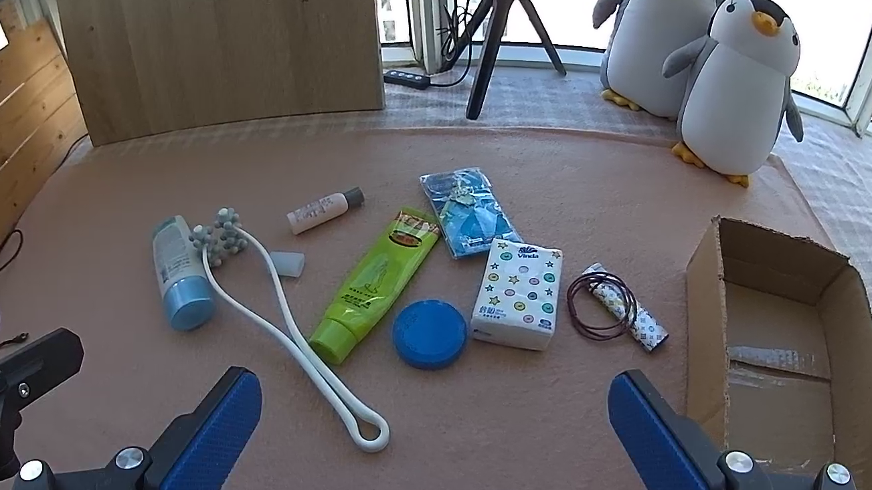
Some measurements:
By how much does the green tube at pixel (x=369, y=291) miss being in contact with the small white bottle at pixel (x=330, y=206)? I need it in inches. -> 1.6
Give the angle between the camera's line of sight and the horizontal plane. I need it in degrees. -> 48
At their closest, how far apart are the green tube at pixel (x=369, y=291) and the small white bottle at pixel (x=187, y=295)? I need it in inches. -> 3.8
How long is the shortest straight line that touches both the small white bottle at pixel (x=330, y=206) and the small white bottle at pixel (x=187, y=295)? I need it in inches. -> 3.3
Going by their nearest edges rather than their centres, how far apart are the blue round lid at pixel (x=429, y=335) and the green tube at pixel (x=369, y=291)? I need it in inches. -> 0.4
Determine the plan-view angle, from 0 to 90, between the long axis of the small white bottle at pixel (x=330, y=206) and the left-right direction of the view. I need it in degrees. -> 34
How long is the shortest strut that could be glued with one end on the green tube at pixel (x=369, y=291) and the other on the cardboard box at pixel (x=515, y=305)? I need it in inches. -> 2.1
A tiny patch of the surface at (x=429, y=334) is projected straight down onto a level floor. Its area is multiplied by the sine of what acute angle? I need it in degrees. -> 89
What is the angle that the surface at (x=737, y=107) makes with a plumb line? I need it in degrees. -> 9
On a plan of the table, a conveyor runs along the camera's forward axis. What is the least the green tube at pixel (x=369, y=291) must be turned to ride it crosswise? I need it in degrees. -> 64
